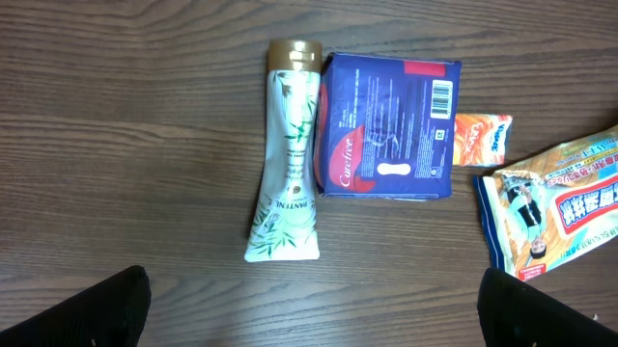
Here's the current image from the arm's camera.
If the snack packet at pixel (547, 198) were nudged slightly to the right from the camera's view, would the snack packet at pixel (547, 198) and the blue pack end up closer together or further apart?
=> Further apart.
To move the snack packet at pixel (547, 198) away from the middle of the image, do I slide it left or right?
=> Right.
